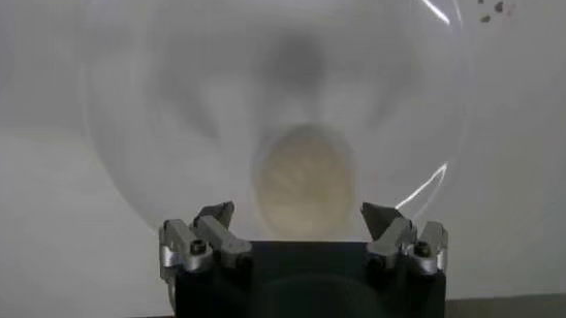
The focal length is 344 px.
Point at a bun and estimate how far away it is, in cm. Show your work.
Position in the image: (305, 170)
Edge pixels: (253, 179), (354, 179)
Apparent size = 354 - 253 = 101 px
Real size ~ 9.0 cm
Distance from the camera = focal length * real size / apparent size = 344 * 9.0 / 101 = 30.7 cm
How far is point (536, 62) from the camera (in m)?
0.329
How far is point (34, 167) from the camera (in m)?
0.267
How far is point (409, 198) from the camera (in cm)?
32.2
